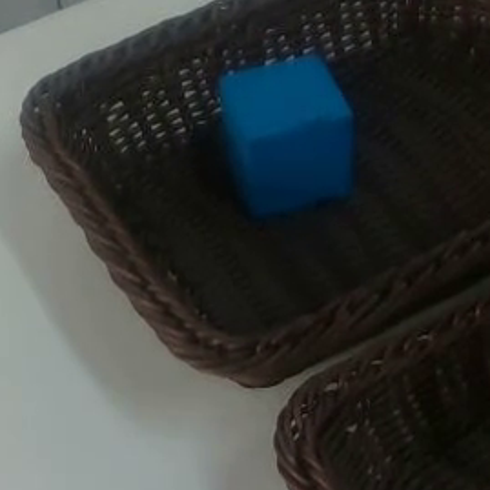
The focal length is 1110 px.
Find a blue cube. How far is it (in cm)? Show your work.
Location: (288, 117)
Edge pixels: (275, 65), (305, 205)
Apparent size = sqrt((305 - 275)^2 + (205 - 65)^2) = 143 px
True size: about 6.7 cm
Distance from the camera = focal length * true size / apparent size = 1110 * 6.7 / 143 = 52.0 cm
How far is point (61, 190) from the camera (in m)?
0.488
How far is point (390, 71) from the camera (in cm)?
59.8
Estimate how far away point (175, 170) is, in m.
0.563
